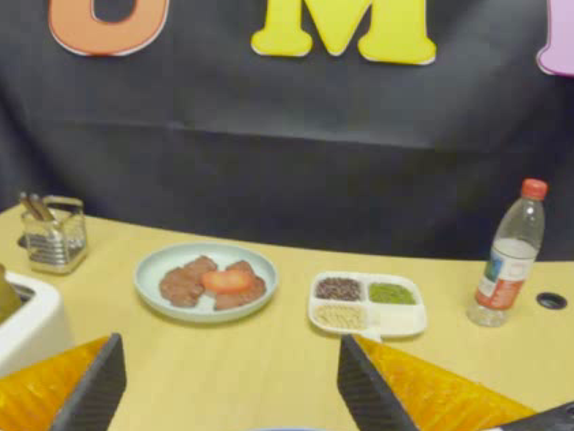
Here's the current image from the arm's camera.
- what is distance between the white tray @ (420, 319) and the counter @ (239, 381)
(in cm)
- Close to 25.7 cm.
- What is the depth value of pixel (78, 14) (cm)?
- Its depth is about 74.8 cm.
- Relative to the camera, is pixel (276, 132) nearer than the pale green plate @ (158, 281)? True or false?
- False.
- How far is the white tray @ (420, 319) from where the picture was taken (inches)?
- The depth is 22.0 in.
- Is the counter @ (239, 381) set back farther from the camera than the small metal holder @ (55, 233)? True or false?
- False.
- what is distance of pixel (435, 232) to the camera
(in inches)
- Around 34.9 in.
